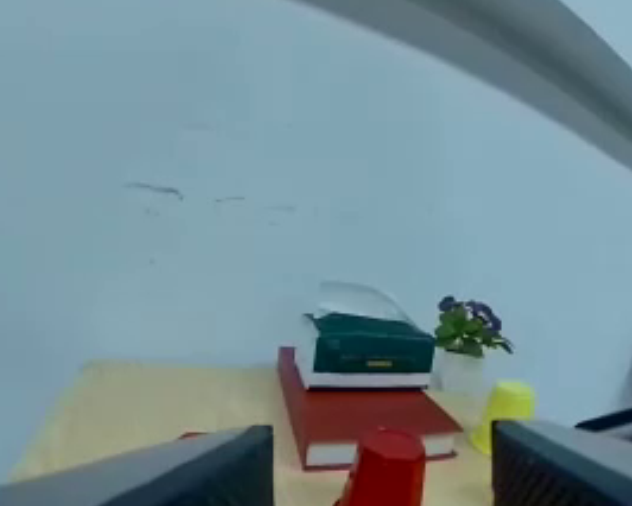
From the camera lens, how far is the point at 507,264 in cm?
70.9

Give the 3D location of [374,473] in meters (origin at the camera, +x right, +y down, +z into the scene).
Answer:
(0.035, 0.151, 0.220)

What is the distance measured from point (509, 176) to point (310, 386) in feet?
1.992

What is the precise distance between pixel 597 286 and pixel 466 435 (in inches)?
31.85

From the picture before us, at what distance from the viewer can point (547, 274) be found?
76.1 cm

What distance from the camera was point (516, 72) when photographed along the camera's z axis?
0.673 metres

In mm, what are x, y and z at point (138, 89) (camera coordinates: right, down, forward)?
(-251, -223, 458)

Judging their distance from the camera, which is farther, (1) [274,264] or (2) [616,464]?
(1) [274,264]

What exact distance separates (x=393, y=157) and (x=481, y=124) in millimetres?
230

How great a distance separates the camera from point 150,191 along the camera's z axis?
48.0 centimetres

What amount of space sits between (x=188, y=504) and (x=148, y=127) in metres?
0.502

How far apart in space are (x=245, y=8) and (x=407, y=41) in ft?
0.954

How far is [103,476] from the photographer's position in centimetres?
7.3

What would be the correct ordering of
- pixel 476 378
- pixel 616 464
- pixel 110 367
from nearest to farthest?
1. pixel 616 464
2. pixel 110 367
3. pixel 476 378

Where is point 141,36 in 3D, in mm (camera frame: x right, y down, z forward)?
(-256, -301, 448)

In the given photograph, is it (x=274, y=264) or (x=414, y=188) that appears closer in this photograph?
(x=274, y=264)

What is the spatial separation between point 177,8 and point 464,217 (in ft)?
2.002

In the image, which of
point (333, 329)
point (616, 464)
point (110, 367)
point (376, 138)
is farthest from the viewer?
point (376, 138)

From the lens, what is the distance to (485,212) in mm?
674

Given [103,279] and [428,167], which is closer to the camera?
[103,279]

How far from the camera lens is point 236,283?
1.739 feet

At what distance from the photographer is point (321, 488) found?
0.918 ft

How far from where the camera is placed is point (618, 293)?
909 millimetres
